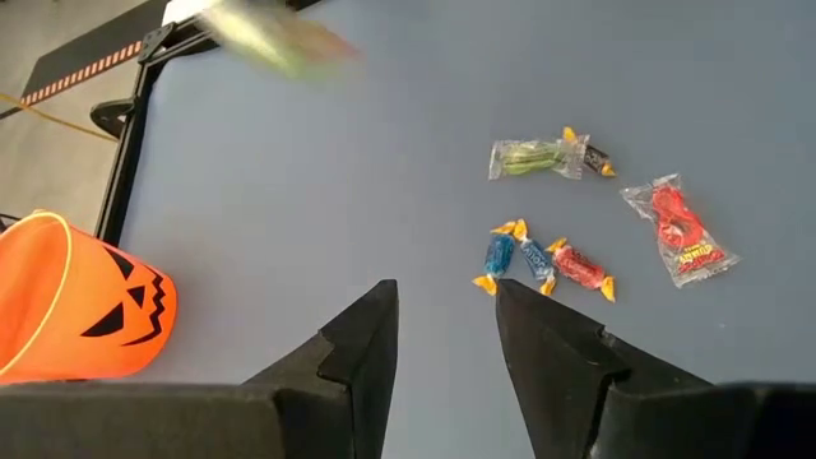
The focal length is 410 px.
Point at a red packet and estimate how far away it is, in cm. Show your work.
Position in the image: (680, 228)
Opposite edges: (652, 181), (710, 276)
Size in pixels = √((710 - 652)² + (276 - 181)²) = 111 px
Real size ≈ 7.5 cm
Depth = focal length · real size / size in pixels = 410 · 7.5 / 111 = 27.7 cm
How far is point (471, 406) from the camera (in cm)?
28.4
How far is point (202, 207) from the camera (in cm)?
47.1
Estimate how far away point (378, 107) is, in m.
0.43
